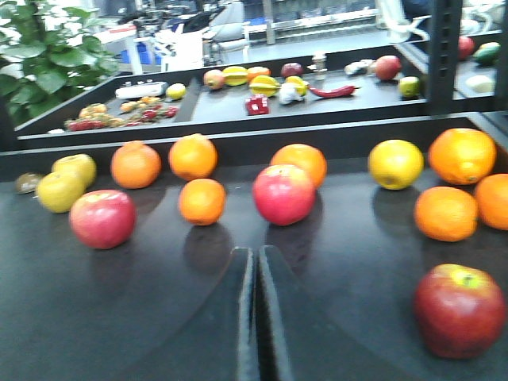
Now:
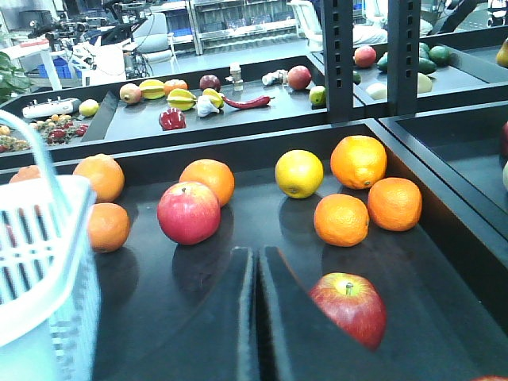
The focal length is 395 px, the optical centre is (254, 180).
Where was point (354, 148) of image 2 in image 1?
[459, 141]
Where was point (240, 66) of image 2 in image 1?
[326, 54]
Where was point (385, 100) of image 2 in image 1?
[489, 93]
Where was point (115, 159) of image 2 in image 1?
[210, 140]
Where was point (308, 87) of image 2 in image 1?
[396, 78]
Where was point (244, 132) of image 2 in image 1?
[332, 121]
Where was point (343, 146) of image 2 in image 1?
[445, 138]
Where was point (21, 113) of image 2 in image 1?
[115, 93]
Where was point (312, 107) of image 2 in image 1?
[402, 98]
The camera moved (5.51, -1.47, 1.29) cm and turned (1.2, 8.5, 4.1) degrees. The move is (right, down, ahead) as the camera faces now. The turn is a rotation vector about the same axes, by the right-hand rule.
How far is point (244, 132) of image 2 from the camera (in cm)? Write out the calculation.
Same point in image 1: (332, 121)
Lens distortion: small
Corrected for the turn = (332, 121) rotated by (-1.2, -8.5, -4.1) degrees = (268, 127)
Shift in x = 268 - 244 = 24 px
Pixels from centre = 268 - 254 = 14 px
Depth = (focal length * move right - pixels from centre * move ahead) / shift = (395 * 5.51 - 14 * 1.29) / 24 = (2176.45 - 18.06) / 24 = 2158.39 / 24 = 89.9 cm
